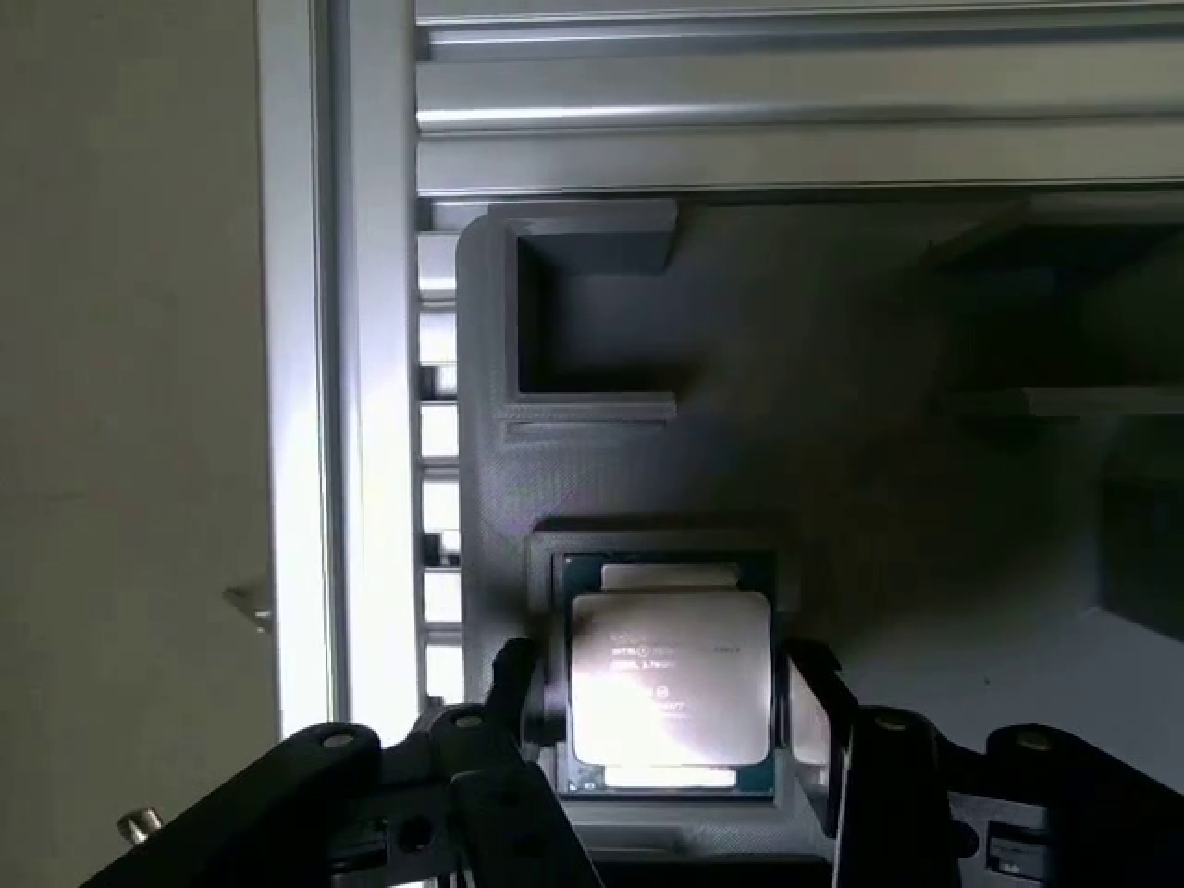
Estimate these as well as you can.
The small square silver-topped cpu near 672,666 has a width of 0.041 metres.
Relative to the camera, the small square silver-topped cpu near 672,666 sits at a depth of 0.150 metres.
